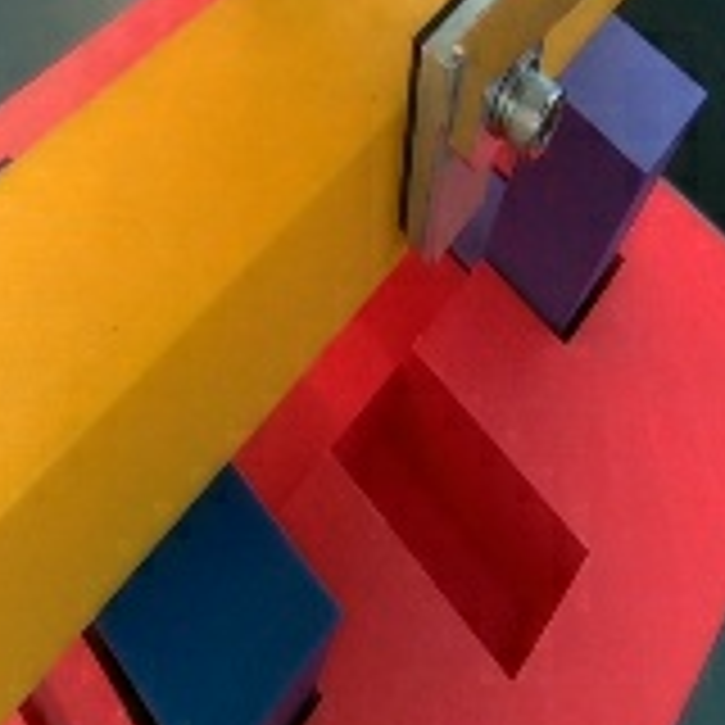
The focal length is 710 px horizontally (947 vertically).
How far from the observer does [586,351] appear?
0.691 ft

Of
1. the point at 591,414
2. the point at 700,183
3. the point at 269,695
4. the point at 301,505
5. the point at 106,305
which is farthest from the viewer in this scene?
the point at 700,183

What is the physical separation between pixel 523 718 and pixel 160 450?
4.31 inches

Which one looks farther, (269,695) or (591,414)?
(591,414)

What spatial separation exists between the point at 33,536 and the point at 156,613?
0.109 feet

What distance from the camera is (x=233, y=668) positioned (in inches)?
4.63

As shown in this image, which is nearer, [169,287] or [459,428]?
[169,287]

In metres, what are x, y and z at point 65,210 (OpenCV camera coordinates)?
(-0.044, -0.017, 0.100)

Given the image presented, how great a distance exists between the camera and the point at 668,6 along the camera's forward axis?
280mm

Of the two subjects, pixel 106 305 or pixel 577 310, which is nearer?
pixel 106 305

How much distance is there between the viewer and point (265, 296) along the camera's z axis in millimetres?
107

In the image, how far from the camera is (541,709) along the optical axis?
0.174 metres

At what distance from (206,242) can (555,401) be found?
13.1 cm

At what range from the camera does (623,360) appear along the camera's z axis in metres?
0.211

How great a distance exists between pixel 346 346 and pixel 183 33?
10.7 centimetres

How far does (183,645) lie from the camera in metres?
0.118

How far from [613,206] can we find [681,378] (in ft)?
0.192

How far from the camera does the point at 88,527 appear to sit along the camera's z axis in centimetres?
9.8

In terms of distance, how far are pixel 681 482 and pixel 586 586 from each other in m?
0.038

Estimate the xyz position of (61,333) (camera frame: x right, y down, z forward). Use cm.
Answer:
(-4.1, -0.3, 9.3)

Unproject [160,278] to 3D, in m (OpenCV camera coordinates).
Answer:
(-0.028, -0.009, 0.097)

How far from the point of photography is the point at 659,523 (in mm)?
195

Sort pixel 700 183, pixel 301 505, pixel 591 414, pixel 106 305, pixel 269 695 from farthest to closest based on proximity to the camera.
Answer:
pixel 700 183, pixel 591 414, pixel 301 505, pixel 269 695, pixel 106 305
